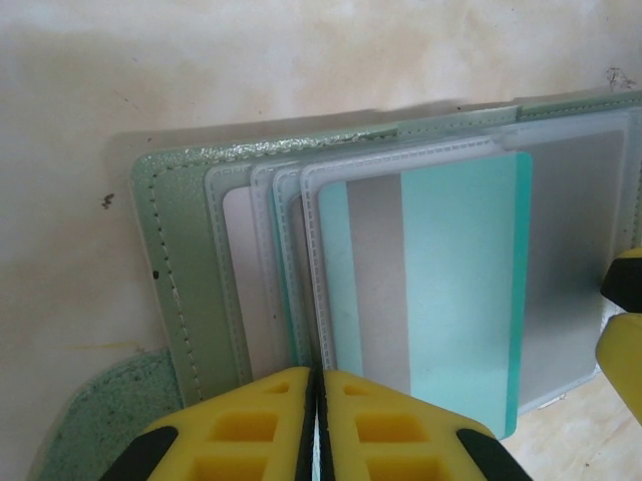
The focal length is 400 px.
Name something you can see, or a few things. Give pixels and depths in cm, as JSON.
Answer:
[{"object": "teal card", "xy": [460, 291], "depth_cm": 10.0}]

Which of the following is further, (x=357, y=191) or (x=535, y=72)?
(x=535, y=72)

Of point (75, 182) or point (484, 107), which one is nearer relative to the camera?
point (75, 182)

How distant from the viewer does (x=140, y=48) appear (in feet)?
0.231

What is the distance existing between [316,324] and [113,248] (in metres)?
0.045

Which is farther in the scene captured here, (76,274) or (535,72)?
(535,72)

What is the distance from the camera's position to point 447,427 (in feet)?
0.214

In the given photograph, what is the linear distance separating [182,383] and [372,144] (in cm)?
6.8

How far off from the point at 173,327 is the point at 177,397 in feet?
0.057

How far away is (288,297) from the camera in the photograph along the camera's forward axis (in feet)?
0.286

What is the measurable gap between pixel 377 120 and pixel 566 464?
17.6cm

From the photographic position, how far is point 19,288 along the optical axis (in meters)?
0.071

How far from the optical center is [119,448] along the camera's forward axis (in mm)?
85

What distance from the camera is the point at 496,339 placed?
11.0 cm

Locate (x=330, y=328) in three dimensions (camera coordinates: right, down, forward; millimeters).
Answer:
(4, 19, 90)

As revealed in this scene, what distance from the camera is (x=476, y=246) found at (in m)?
0.098

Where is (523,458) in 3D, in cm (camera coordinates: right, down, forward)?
(8.3, 8.5, 15.5)

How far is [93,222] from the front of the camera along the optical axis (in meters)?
0.074
